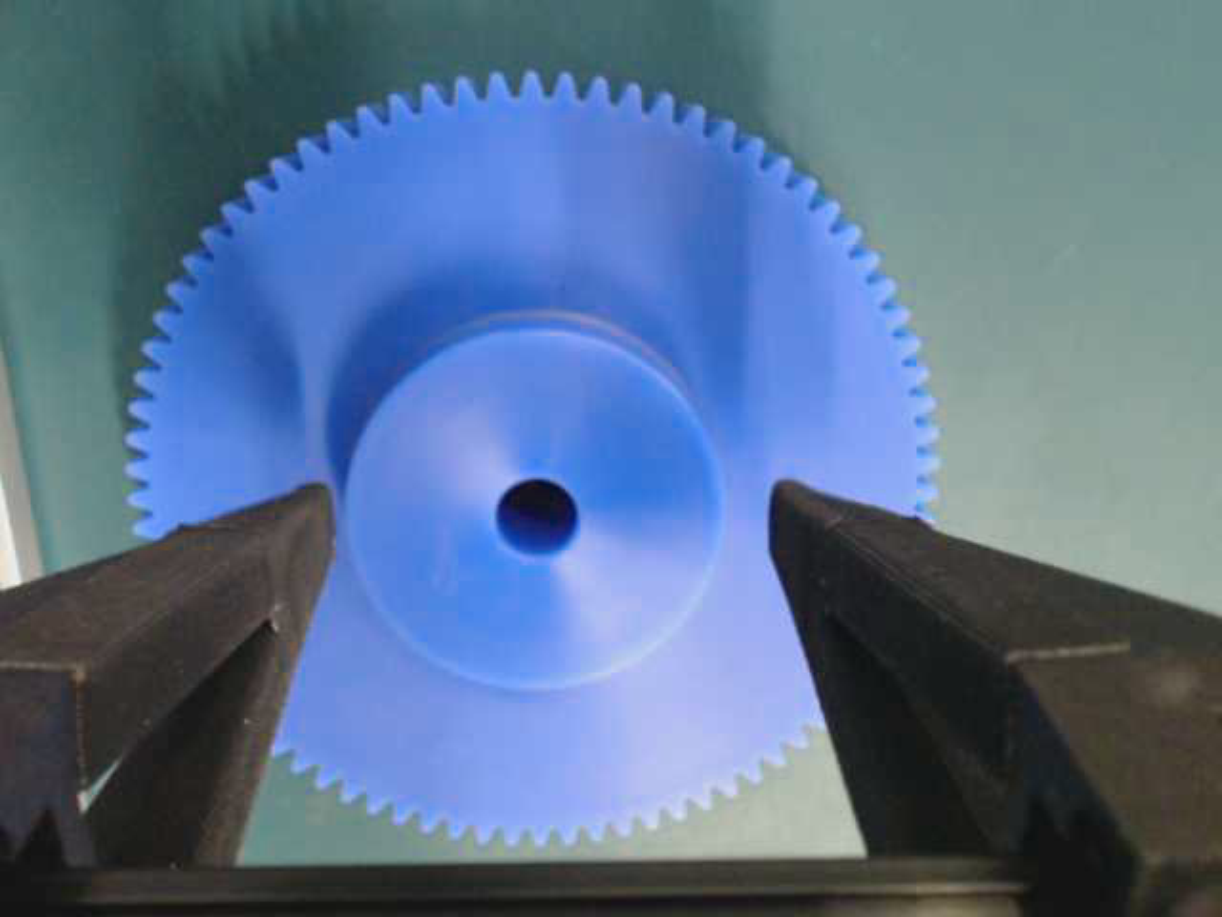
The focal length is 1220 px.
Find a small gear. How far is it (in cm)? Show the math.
Pixel: (537, 518)
Edges: (330, 122), (756, 778)
Size in pixels = sqrt((756 - 330)**2 + (778 - 122)**2) = 782 px
Actual size ~ 12.1 cm
Depth = focal length * actual size / size in pixels = 1220 * 12.1 / 782 = 18.9 cm
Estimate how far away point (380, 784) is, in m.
0.20
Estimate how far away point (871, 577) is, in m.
0.12
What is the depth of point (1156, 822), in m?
0.08
